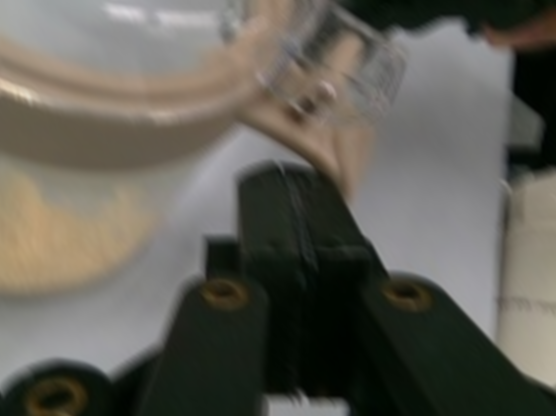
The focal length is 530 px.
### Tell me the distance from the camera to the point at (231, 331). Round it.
7 centimeters

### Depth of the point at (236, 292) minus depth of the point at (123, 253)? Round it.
-8 centimeters

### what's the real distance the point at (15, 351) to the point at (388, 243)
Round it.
15 centimeters

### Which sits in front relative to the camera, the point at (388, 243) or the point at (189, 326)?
the point at (189, 326)

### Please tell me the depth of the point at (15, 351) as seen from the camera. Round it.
14 centimeters

